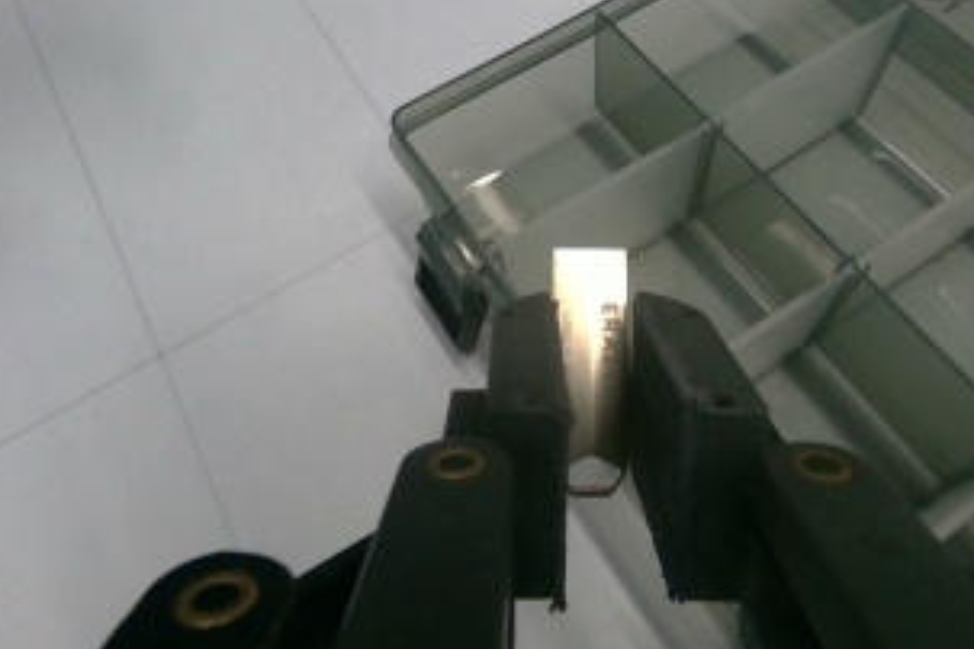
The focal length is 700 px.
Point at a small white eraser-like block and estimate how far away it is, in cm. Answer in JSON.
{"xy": [589, 268], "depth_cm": 10.4}
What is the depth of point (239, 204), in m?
0.220
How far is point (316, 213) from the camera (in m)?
0.216
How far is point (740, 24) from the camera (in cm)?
23.2
